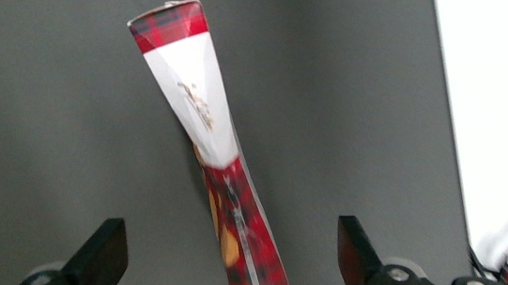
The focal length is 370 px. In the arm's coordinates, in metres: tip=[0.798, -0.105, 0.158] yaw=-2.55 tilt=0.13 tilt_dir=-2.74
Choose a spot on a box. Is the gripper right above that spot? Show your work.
Box: at (211, 156)
Where the gripper would land: (223, 178)
Offset right in the picture: about -0.007 m
Offset up in the picture: about 0.014 m
Picture right, in the arm's axes = (cos(yaw), sin(yaw)) = (cos(-2.55), sin(-2.55)) = (-0.830, -0.558)
Picture up, in the arm's axes = (-sin(yaw), cos(yaw)) = (0.558, -0.830)
Move = offset right * picture right + offset up * picture up = -0.007 * (-0.830, -0.558) + 0.014 * (0.558, -0.830) = (0.014, -0.008) m
Goal = tip + move = (0.798, -0.105) + (0.014, -0.008) = (0.812, -0.113) m
Distance to move = sqrt(0.014^2 + (-0.008)^2) = 0.016 m
Lined up (within 0.02 m)? 0.016 < 0.02, so yes
